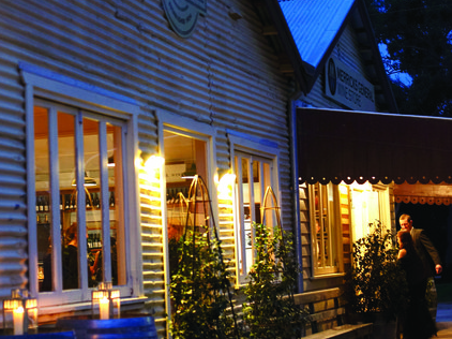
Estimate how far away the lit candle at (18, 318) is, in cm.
524.0
